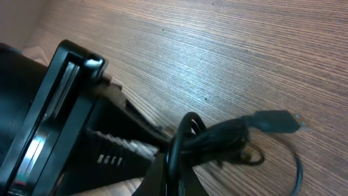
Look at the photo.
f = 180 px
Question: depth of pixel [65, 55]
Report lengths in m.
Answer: Its depth is about 0.087 meters.

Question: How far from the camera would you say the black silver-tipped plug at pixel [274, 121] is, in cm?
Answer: Depth: 17.8 centimeters.

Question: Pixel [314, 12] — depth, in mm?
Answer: Somewhere near 185 millimeters.

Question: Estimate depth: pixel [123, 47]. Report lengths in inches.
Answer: About 13.1 inches.

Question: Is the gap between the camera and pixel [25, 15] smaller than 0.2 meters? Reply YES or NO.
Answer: NO

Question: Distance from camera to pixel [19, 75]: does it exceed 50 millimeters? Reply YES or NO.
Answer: YES

